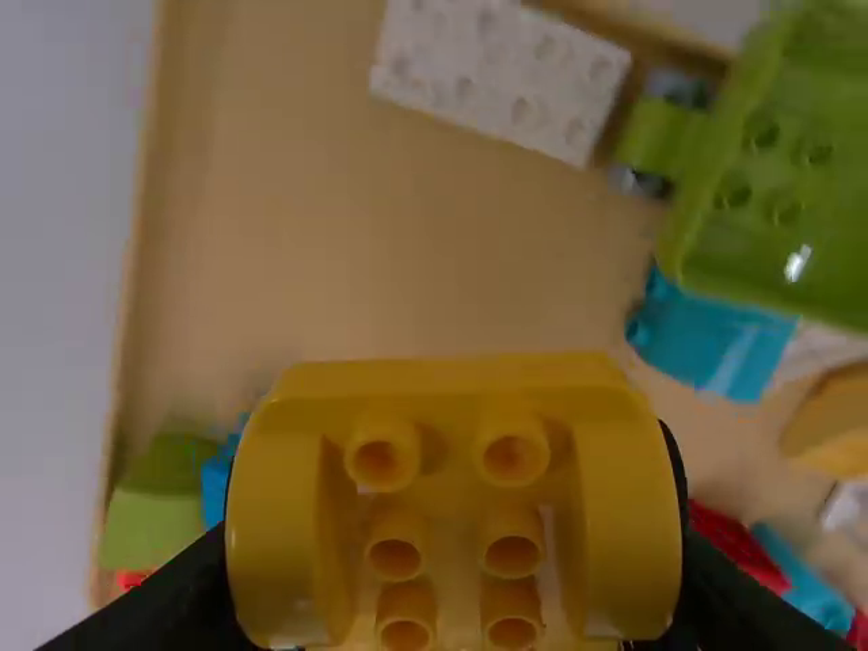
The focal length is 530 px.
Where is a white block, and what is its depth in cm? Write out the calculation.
Pixel: (503, 69)
Endpoints: (383, 26), (612, 105)
Size in pixels = √((612 − 383)² + (105 − 26)²) = 242 px
True size ≈ 6.5 cm
Distance = focal length × true size / size in pixels = 530 × 6.5 / 242 = 14.2 cm
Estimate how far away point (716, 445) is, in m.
0.201
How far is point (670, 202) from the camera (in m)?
0.162
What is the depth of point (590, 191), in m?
0.161
